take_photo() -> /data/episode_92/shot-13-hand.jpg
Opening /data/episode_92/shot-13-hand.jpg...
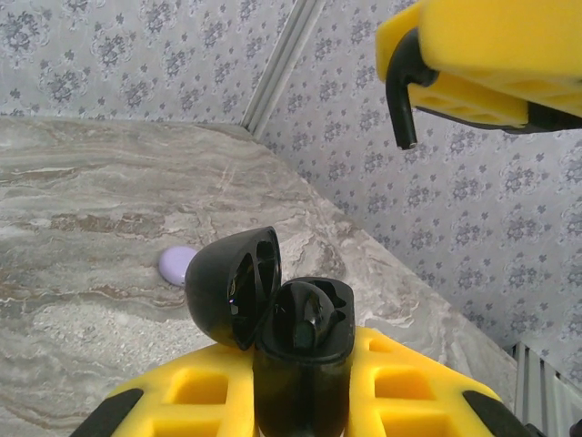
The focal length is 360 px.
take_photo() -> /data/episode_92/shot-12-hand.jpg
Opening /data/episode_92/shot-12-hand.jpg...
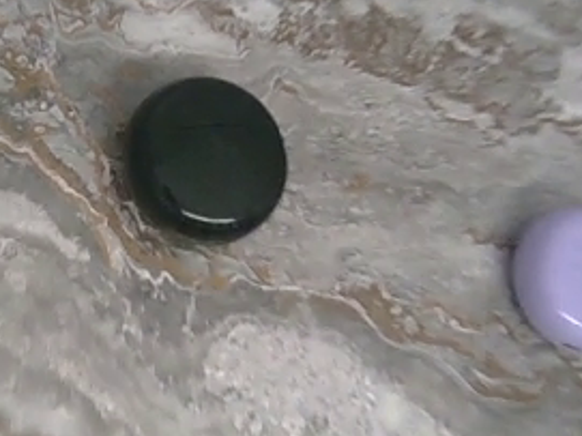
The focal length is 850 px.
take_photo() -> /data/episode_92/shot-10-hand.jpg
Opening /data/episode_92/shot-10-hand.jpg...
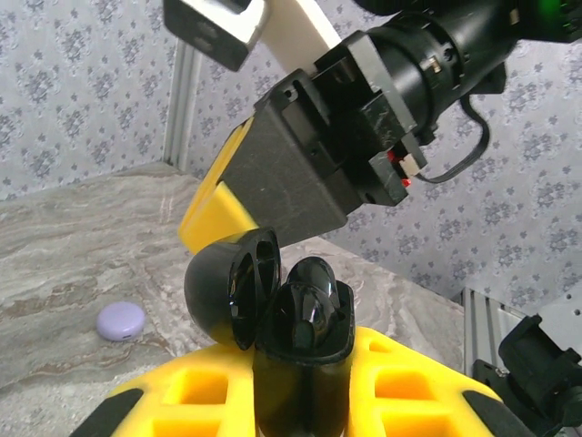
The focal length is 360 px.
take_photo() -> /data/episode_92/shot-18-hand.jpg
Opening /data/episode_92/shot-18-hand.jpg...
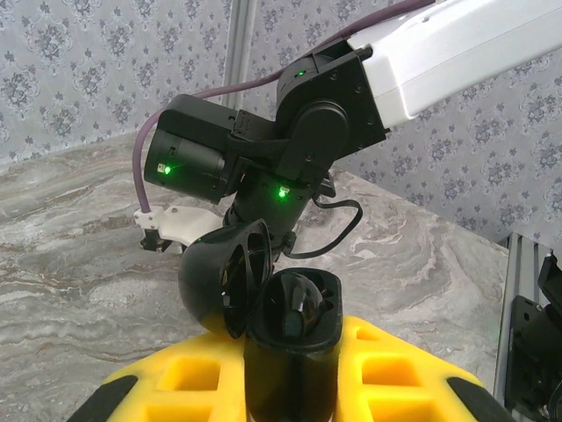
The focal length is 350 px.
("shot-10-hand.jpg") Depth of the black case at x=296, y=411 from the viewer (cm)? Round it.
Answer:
The black case at x=296, y=411 sits about 7 cm away.
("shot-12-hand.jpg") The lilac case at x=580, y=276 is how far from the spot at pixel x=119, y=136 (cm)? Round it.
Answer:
Around 16 cm.
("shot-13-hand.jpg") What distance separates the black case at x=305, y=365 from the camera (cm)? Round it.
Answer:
Its depth is about 6 cm.
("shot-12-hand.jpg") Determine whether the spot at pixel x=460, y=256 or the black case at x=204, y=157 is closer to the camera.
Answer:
Looks like the black case at x=204, y=157.
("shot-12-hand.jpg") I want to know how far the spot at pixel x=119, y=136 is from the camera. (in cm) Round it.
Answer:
The camera is 25 cm from the spot at pixel x=119, y=136.
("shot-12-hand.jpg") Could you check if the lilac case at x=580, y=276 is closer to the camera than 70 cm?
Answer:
yes
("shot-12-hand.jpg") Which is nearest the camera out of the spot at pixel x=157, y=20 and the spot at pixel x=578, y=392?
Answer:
the spot at pixel x=157, y=20
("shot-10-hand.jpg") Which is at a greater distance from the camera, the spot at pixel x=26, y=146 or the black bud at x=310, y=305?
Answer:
That would be the spot at pixel x=26, y=146.
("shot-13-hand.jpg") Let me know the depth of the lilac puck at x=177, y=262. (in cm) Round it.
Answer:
Roughly 37 cm from the viewpoint.
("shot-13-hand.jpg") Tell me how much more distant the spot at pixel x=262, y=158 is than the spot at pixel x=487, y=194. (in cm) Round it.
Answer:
Approximately 10 cm.
